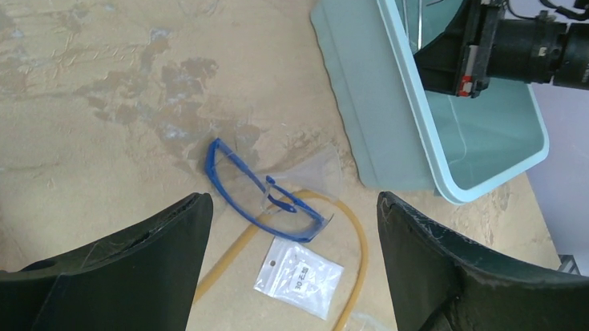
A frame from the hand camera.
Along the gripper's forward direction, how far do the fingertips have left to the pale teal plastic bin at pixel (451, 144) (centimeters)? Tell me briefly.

Looks like 26 cm.

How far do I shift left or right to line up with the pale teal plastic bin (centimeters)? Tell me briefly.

That's 21 cm to the right.

